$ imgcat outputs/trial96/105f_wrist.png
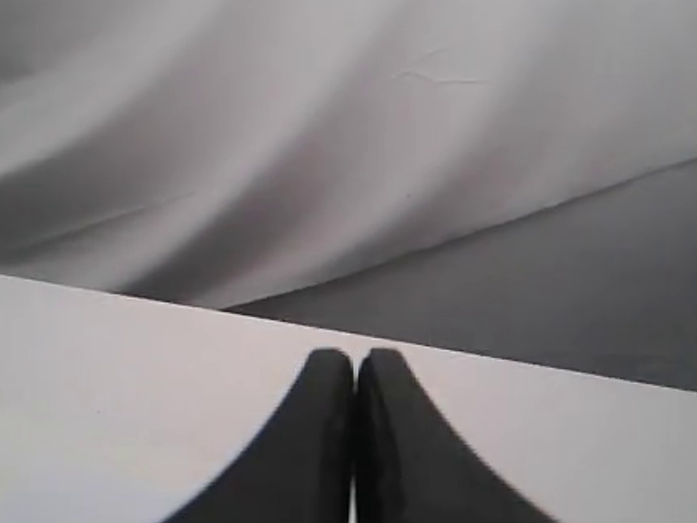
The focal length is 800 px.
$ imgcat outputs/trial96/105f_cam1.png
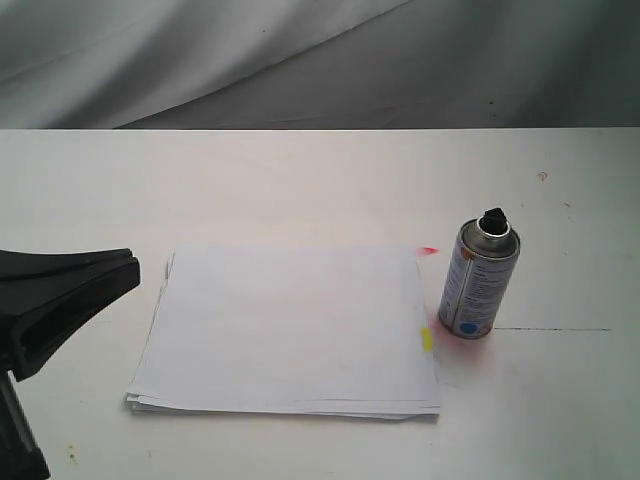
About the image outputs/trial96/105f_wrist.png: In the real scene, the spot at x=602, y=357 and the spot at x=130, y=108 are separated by 28.9 inches, point to point.
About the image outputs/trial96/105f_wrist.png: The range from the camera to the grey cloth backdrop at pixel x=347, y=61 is 39.4 inches.
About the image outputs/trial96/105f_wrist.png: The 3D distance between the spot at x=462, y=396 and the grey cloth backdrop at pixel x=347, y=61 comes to 19.2 inches.
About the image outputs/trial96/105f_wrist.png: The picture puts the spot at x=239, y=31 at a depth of 41.1 inches.
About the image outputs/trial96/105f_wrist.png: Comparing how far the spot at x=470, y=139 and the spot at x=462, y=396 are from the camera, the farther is the spot at x=470, y=139.
